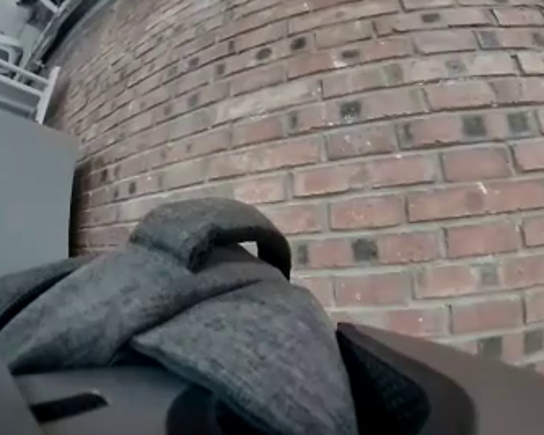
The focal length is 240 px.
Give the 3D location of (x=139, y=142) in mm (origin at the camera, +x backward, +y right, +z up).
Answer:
(-626, -359, 193)

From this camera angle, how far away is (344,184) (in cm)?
37.3

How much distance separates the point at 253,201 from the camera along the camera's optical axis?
0.447m

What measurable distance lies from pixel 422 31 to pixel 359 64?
5.58 inches

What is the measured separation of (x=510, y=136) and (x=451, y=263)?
22.7cm

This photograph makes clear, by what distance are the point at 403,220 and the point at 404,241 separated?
32 millimetres

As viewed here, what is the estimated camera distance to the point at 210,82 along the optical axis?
1.738 ft

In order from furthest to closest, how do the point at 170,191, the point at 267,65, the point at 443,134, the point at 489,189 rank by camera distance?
the point at 170,191
the point at 267,65
the point at 443,134
the point at 489,189

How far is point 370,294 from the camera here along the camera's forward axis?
343mm

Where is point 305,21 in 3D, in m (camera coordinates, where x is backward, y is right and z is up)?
(-0.435, 0.053, 0.417)

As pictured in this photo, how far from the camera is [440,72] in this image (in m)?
0.309

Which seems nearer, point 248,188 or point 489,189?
point 489,189

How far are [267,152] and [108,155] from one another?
0.559 metres

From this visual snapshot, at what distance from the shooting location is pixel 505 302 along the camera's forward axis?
0.248 m

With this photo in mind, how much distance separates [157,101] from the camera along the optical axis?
0.613m

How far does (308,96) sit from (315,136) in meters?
0.081

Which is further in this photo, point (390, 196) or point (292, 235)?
point (292, 235)

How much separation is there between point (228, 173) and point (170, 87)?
0.337 meters

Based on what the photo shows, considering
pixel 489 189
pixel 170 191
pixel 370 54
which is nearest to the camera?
pixel 489 189

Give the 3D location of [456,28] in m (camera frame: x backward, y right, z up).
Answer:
(-0.294, 0.321, 0.353)

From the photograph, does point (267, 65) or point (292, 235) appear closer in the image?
point (292, 235)

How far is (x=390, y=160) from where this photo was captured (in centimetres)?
34.3

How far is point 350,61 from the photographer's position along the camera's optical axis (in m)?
0.383
